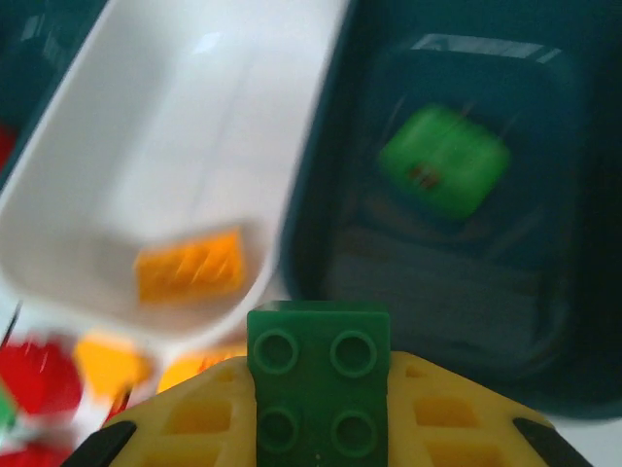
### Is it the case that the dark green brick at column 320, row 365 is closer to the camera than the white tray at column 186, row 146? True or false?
true

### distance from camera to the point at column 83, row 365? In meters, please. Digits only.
0.223

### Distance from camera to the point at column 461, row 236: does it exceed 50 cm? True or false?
false

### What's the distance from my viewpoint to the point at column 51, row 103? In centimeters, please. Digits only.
22.7

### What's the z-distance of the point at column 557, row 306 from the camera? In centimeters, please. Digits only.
20.7

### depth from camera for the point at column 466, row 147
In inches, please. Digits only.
8.0

